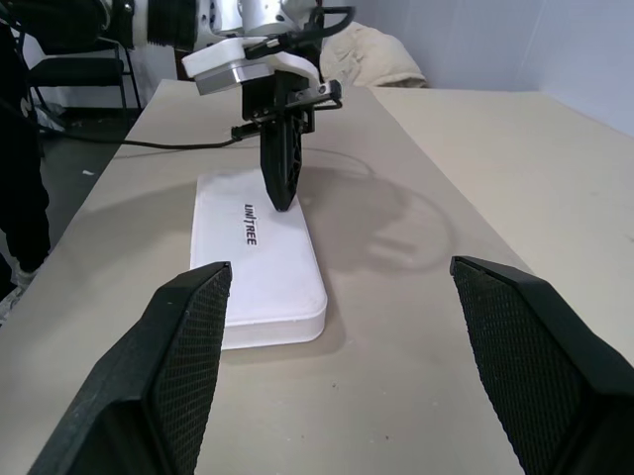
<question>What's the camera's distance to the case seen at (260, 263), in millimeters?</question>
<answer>Roughly 273 millimeters from the viewpoint.</answer>
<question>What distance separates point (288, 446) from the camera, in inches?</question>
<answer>Roughly 7.9 inches from the viewpoint.</answer>
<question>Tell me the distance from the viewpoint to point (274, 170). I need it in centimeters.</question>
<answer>About 31.2 centimeters.</answer>
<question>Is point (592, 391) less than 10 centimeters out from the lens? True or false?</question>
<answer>True</answer>
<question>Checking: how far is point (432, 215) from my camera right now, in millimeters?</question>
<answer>Close to 398 millimeters.</answer>
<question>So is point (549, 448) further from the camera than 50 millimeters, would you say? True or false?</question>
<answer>True</answer>
